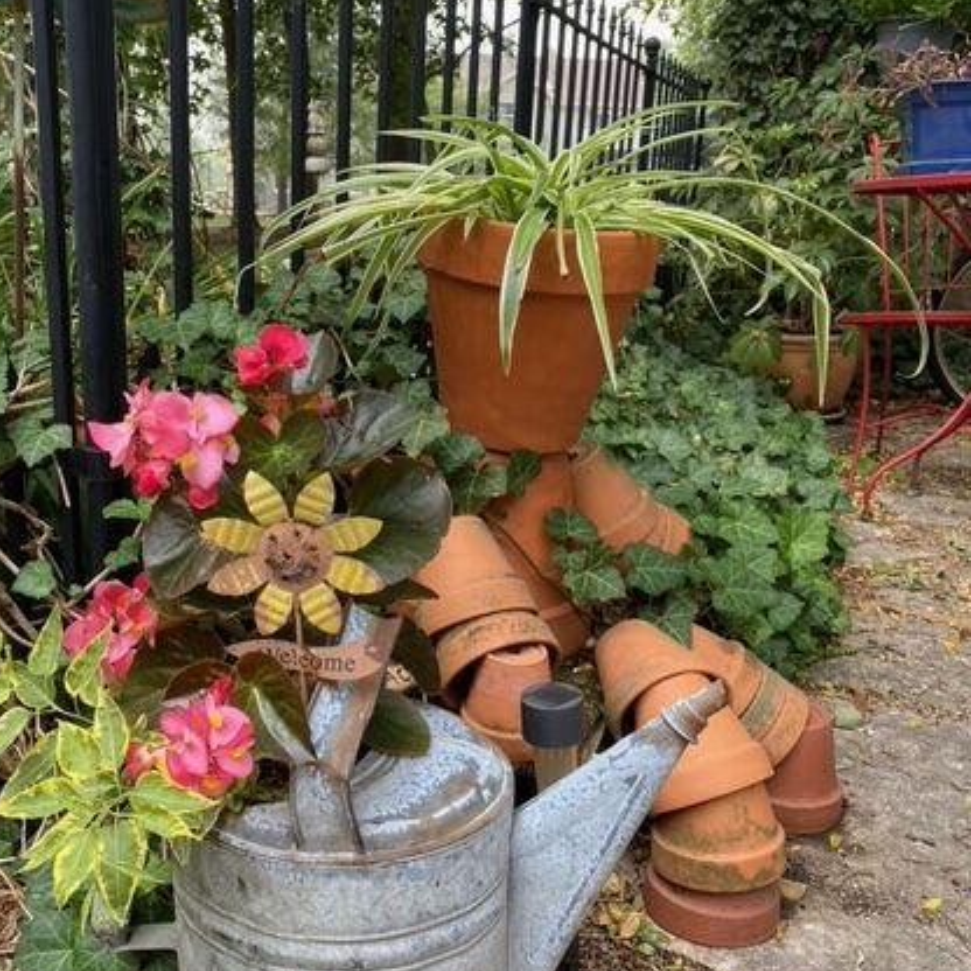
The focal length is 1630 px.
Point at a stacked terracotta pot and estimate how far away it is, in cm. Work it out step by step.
Pixel: (722, 780)
Endpoints: (694, 629), (755, 941)
Apparent span = √((755 − 694)² + (941 − 629)²) = 318 px
Physical span ≈ 26.6 cm
Depth = focal length × physical span ÷ apparent span = 1630 × 26.6 ÷ 318 = 136.3 cm
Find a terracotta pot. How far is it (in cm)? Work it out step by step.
Pixel: (540, 332)
Endpoints: (477, 437), (568, 234)
Apparent span = √((568 − 477)² + (437 − 234)²) = 222 px
Physical span ≈ 20.3 cm
Depth = focal length × physical span ÷ apparent span = 1630 × 20.3 ÷ 222 = 149.0 cm
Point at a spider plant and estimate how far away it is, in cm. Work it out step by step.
Pixel: (540, 208)
Endpoints: (283, 213), (895, 264)
Apparent span = √((895 − 283)² + (264 − 213)²) = 614 px
Physical span ≈ 56.3 cm
Depth = focal length × physical span ÷ apparent span = 1630 × 56.3 ÷ 614 = 149.5 cm
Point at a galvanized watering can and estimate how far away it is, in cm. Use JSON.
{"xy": [393, 960], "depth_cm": 106.9}
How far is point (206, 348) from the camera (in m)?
1.46
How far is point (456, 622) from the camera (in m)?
1.38
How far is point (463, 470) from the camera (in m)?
1.51
